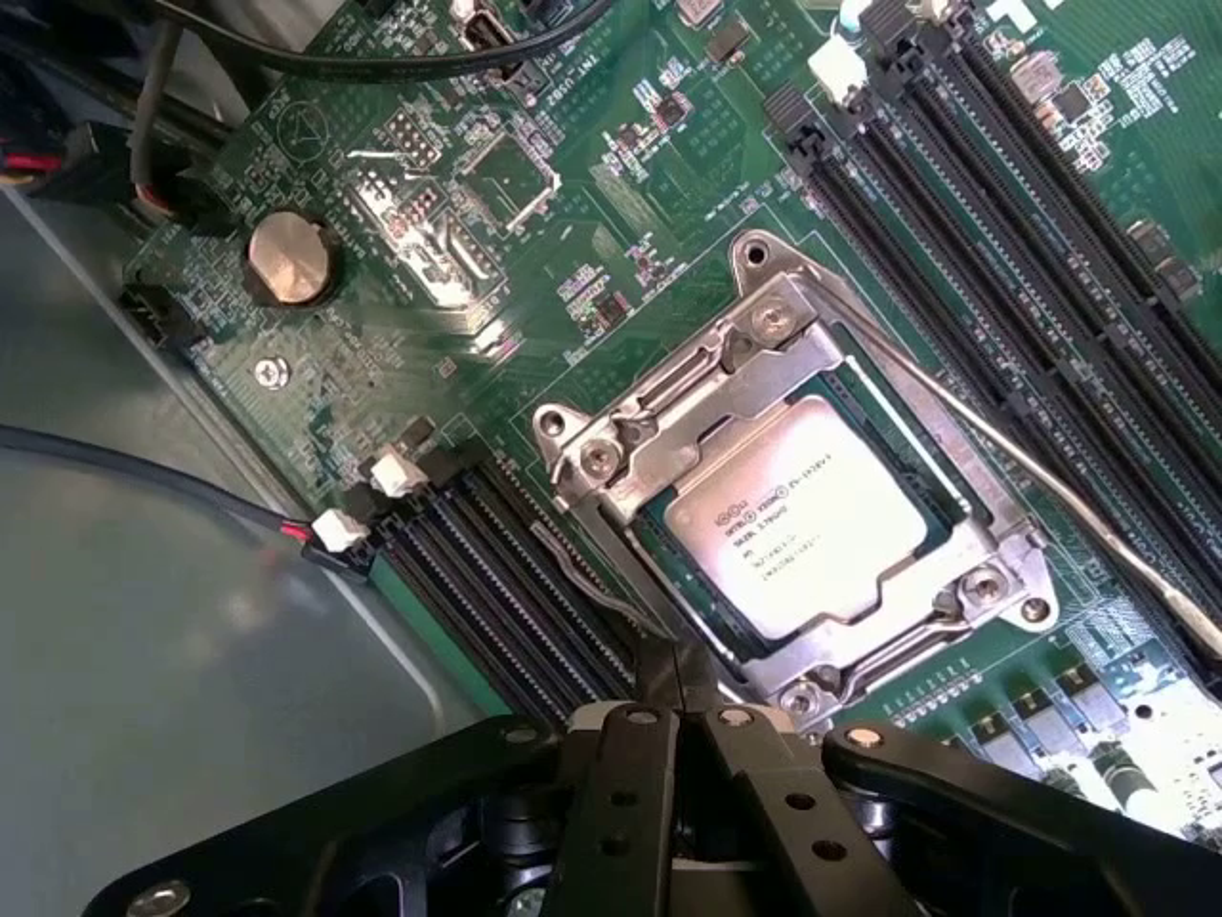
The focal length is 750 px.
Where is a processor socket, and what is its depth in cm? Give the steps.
Location: (795, 524)
Edge pixels: (737, 448), (866, 607)
Apparent size = √((866 − 737)² + (607 − 448)²) = 205 px
Physical size ≈ 4.2 cm
Depth = focal length × physical size ÷ apparent size = 750 × 4.2 ÷ 205 = 15.4 cm
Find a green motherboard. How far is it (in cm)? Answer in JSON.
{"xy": [592, 191], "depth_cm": 15.5}
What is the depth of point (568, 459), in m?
0.164
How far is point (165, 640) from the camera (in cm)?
13.6
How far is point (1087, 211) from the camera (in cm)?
13.5
